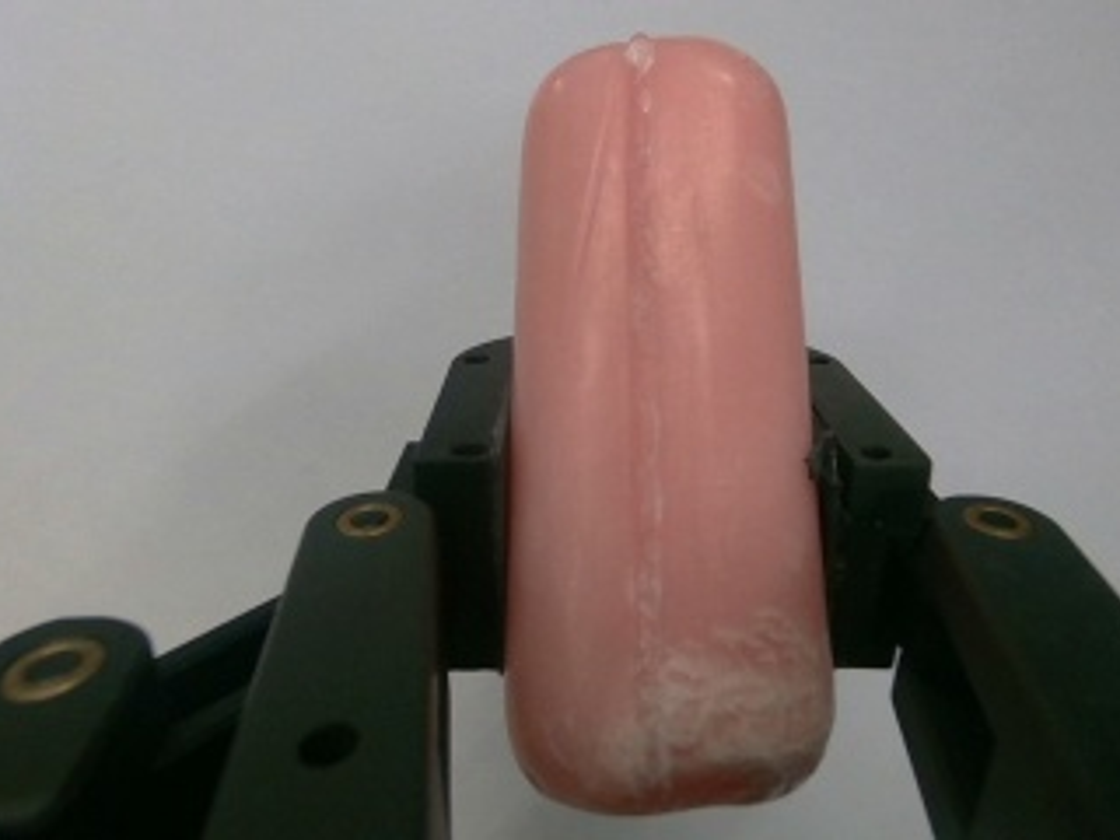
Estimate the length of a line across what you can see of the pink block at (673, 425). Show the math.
True size: about 3.3 cm
Opposite edges: (512, 425), (806, 425)
Apparent size = 806 - 512 = 294 px
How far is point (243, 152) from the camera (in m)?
0.218
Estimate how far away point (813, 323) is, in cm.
20.2
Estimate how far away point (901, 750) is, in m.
0.165
